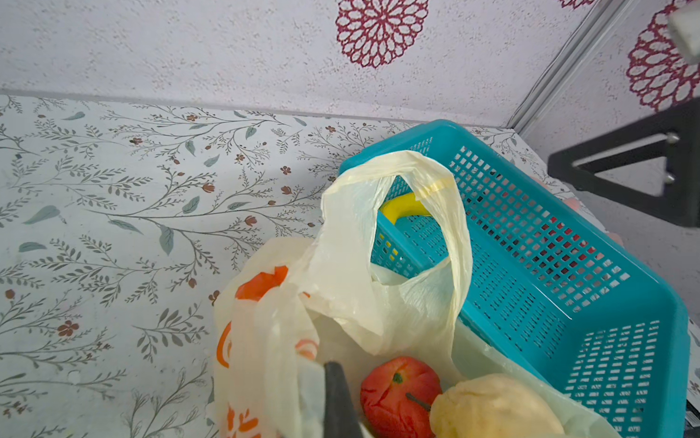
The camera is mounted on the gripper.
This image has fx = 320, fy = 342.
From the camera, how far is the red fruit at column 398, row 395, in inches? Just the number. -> 10.2
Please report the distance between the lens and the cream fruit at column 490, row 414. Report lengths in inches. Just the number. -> 7.7
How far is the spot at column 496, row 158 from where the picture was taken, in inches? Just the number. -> 18.4
